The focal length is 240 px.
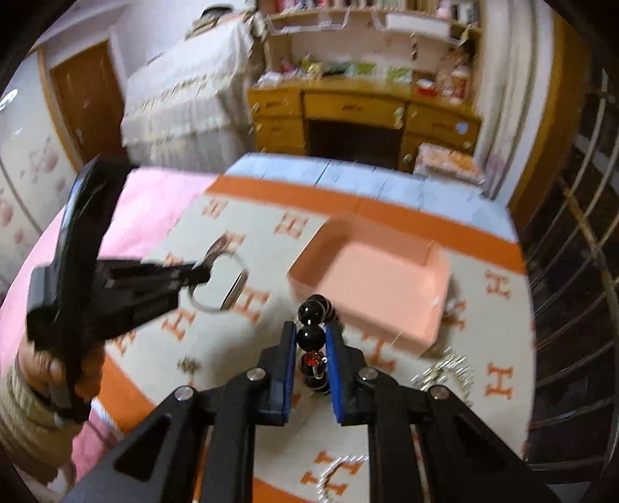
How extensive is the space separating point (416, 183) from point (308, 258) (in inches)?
12.31

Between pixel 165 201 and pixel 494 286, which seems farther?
pixel 165 201

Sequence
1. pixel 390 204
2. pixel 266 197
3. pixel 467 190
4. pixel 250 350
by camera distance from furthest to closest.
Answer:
1. pixel 467 190
2. pixel 266 197
3. pixel 390 204
4. pixel 250 350

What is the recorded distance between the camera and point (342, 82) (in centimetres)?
93.7

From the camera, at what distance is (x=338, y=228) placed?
12.88 inches

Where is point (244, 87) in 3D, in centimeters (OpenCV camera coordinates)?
(-38.6, -105.2, 105.6)

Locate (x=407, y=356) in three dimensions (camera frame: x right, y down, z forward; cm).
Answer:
(11.2, 10.3, 24.0)

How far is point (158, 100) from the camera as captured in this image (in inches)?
44.93

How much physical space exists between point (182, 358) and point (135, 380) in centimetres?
9.1

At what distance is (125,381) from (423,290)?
43.9 cm

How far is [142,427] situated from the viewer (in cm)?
4.6

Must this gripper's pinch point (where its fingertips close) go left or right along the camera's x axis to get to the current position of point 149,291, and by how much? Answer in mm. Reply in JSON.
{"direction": "left", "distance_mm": 116}

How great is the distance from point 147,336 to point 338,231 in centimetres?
32.2

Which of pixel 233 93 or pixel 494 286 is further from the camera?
pixel 233 93

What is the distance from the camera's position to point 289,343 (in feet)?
0.33

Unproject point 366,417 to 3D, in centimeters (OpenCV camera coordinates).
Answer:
(1.8, 5.0, 6.5)

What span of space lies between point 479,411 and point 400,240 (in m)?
0.24

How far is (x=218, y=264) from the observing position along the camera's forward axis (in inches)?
13.61

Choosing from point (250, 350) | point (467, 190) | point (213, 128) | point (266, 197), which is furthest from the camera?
point (213, 128)

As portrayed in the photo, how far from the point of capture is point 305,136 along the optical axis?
1.11 meters

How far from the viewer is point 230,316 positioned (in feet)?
0.95

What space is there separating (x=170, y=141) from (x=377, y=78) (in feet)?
4.76

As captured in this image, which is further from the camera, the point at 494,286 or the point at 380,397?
the point at 494,286

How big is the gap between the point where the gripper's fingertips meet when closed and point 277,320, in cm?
16.2

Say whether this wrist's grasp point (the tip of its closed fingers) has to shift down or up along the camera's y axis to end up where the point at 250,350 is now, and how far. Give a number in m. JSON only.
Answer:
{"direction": "down", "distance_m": 0.063}

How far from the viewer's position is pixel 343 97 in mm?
864

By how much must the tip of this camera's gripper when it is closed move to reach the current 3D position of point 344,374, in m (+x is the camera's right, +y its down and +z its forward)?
(0.012, 0.004, -0.048)
